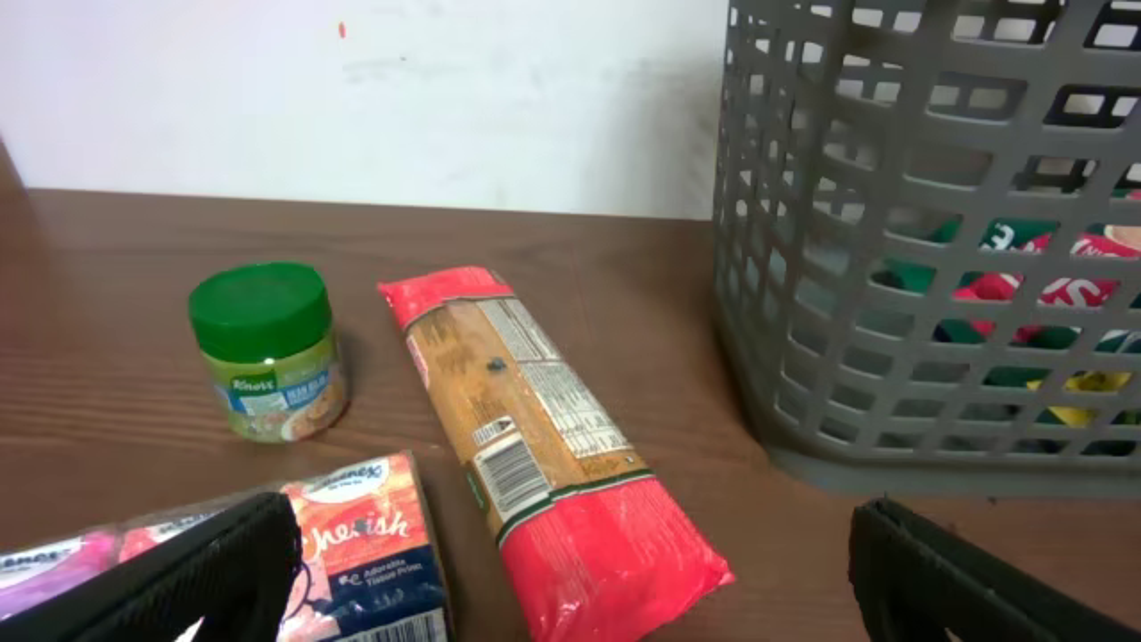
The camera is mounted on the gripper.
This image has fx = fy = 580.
[request] In the camera's frame, what displacement brings the container seen at (x=924, y=189) to where the jar seen at (x=259, y=304) is? Give left/right, up/down and forward/back. Roughly is fine.
[reply] 29 cm left, 4 cm down, 8 cm forward
[request] Considering only horizontal position, should the long multicoloured tissue pack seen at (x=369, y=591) be moved right or left to be centred in the frame?
[reply] right
[request] Across the image, toward the red pasta packet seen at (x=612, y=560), which way does the container seen at (x=924, y=189) need to go? Left or right?
[reply] left
[request] with the red pasta packet as reference, is the jar up or down in the image
[reply] up
[request] To place the long multicoloured tissue pack at the container seen at (x=924, y=189), would a person move it down or up in the picture?
[reply] up
